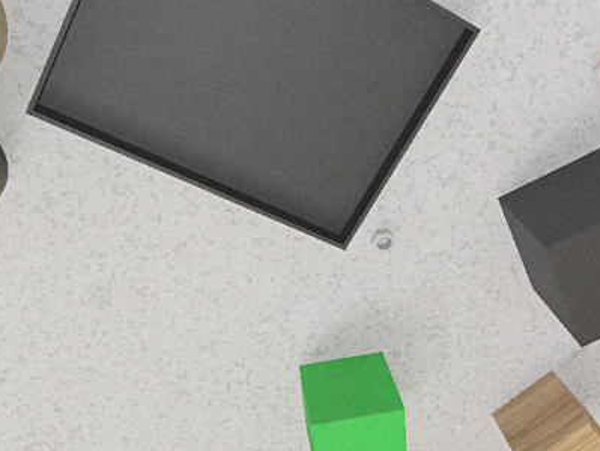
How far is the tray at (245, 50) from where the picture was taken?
26.5 cm.

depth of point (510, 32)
27.9 cm.

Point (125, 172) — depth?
28.4 cm.

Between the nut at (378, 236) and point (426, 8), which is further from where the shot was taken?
The nut at (378, 236).

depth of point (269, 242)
30.8 cm.

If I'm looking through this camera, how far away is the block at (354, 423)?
30.6 cm.

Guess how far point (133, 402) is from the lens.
33.7 cm.

